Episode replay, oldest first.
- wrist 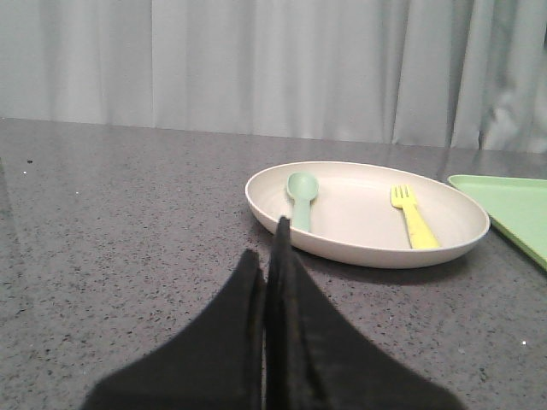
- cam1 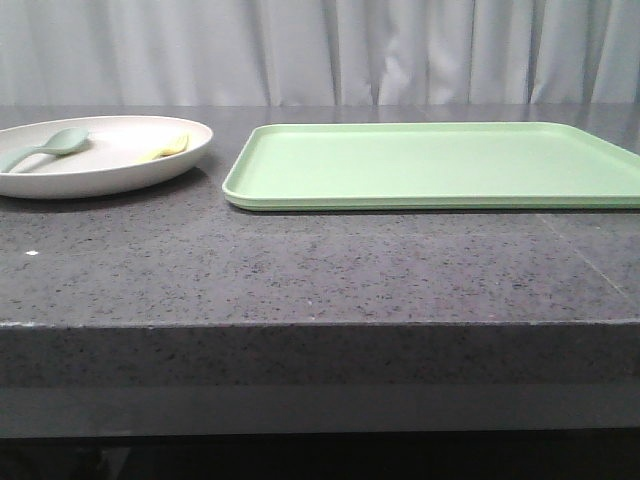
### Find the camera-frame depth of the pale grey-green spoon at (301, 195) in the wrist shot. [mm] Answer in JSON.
{"value_mm": 438}

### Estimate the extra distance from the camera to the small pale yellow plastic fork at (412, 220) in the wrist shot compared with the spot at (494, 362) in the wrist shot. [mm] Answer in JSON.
{"value_mm": 155}

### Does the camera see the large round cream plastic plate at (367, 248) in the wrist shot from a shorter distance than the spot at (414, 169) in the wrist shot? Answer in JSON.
{"value": true}

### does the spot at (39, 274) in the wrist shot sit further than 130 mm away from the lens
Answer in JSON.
{"value": true}

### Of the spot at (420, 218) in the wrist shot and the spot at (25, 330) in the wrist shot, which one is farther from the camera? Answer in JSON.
{"value": "spot at (420, 218) in the wrist shot"}

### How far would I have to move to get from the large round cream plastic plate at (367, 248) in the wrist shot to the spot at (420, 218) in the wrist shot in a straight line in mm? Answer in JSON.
{"value_mm": 123}

